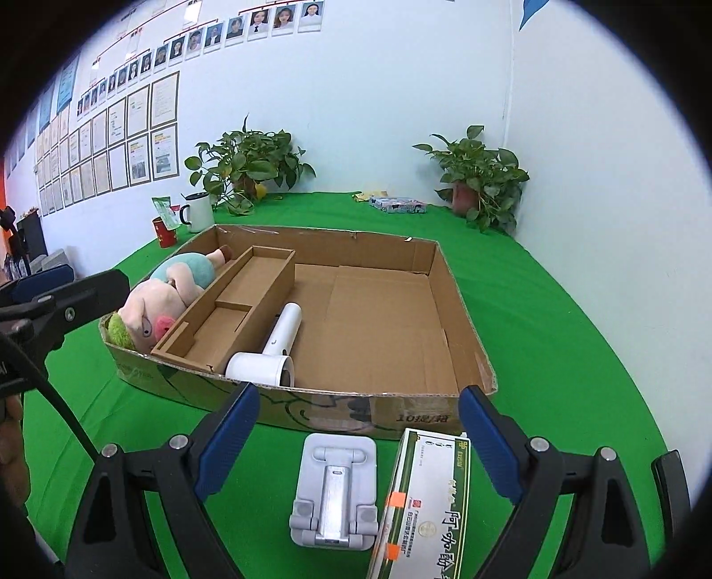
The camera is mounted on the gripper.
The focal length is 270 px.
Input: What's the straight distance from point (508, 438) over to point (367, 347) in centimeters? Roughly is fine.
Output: Roughly 25 cm
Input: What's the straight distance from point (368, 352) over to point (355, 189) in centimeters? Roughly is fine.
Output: Roughly 91 cm
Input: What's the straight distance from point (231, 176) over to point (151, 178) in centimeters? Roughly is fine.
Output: Roughly 76 cm
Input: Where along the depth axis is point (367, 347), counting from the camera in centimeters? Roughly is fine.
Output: Roughly 31 cm
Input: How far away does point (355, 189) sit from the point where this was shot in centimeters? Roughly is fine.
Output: Roughly 104 cm
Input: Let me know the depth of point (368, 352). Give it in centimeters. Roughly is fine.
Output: Roughly 31 cm
